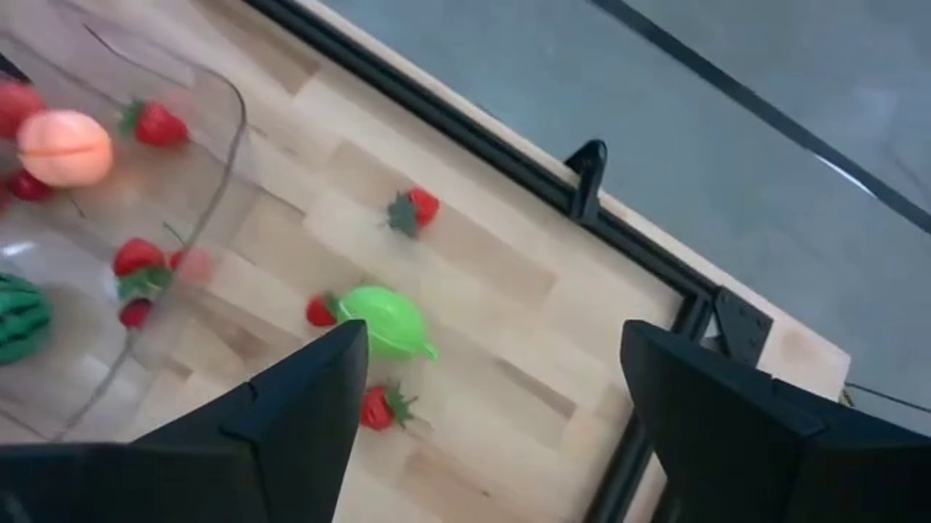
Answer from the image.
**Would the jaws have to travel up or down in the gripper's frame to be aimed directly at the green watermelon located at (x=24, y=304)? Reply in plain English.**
For pointing at the green watermelon located at (x=24, y=304), the required vertical shift in the tool frame is down.

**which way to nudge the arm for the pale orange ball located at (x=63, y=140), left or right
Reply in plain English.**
Aligning the TCP with the pale orange ball located at (x=63, y=140) requires a shift to the left.

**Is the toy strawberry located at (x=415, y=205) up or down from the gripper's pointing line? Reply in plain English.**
To aim directly at the toy strawberry located at (x=415, y=205), the end effector must shift, in its own frame, down.

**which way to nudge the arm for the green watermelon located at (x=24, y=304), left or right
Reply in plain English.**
Aligning the TCP with the green watermelon located at (x=24, y=304) requires a shift to the left.

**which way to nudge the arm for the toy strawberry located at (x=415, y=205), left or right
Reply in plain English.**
Aligning the TCP with the toy strawberry located at (x=415, y=205) requires a shift to the left.

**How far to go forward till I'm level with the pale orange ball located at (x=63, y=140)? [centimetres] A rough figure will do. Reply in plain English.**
The approach depth from the fingertips to the pale orange ball located at (x=63, y=140) is about 23 centimetres.

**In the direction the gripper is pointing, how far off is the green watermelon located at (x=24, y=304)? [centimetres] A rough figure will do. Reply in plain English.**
The forward offset of the green watermelon located at (x=24, y=304) from the gripper's fingertips along the approach axis is 17 centimetres.

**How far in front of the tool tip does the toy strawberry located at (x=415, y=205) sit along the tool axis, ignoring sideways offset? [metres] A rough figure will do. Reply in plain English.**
The axial distance from the jaws to the toy strawberry located at (x=415, y=205) is 0.27 metres.

